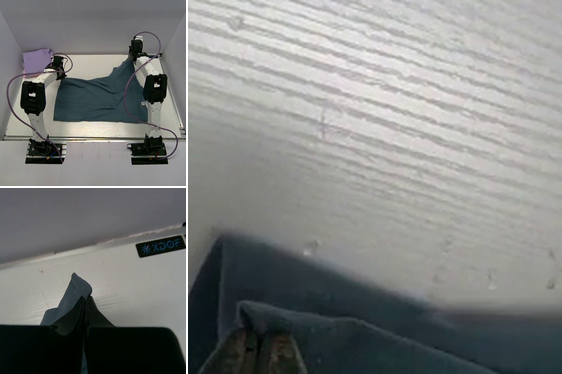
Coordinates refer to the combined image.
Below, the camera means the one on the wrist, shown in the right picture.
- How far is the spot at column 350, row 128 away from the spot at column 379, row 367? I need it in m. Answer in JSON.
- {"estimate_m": 0.065}
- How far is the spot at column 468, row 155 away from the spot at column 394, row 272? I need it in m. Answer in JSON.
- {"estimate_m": 0.037}
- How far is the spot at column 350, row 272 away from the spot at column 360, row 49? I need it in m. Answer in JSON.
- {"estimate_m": 0.058}
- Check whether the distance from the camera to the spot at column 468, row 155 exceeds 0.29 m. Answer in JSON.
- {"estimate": false}
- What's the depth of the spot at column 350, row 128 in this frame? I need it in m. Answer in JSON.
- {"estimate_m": 0.200}
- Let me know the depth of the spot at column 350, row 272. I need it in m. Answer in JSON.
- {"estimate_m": 0.203}
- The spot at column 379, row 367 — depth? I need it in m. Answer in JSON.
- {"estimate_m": 0.206}
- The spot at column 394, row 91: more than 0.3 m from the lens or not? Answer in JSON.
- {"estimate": false}
